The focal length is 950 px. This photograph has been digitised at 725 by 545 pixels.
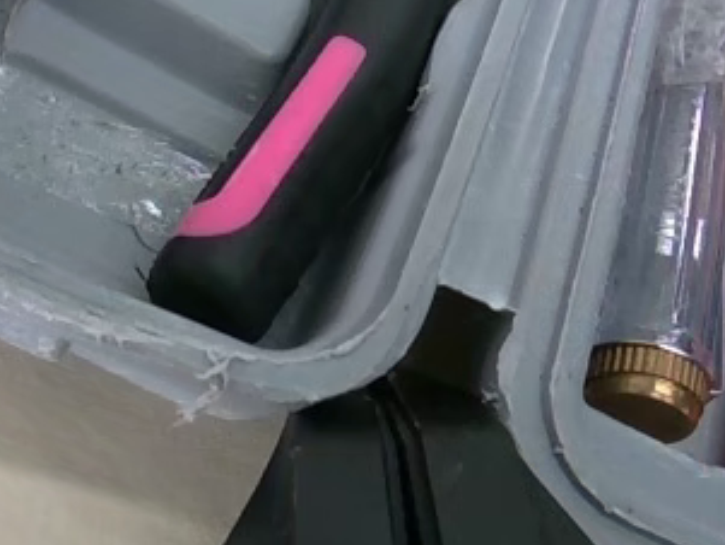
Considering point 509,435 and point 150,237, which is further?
point 150,237

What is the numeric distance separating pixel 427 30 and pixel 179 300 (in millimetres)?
37

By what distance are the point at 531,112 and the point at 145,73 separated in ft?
0.135

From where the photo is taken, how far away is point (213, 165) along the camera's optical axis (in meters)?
0.103

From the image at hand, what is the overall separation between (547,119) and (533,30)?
0.42 inches

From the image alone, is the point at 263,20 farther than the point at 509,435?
Yes

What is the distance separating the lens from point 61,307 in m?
0.074

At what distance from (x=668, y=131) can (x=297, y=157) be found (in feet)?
0.145

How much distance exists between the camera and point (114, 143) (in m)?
0.100

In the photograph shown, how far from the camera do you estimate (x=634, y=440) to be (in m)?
0.087

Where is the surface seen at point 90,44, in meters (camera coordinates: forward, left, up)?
(0.101, 0.029, 0.024)

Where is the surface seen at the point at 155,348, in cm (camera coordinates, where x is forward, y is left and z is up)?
(7.5, 1.7, -0.6)

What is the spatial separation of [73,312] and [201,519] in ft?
0.106

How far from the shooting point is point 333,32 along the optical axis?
0.094 metres

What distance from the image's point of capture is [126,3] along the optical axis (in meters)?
0.099

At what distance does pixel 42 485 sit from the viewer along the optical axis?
93 mm

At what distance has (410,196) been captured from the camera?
8.7 centimetres

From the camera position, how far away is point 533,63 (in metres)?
0.098

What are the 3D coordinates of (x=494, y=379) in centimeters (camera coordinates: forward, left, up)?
(8.3, -1.1, -0.9)

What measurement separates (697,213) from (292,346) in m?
0.047
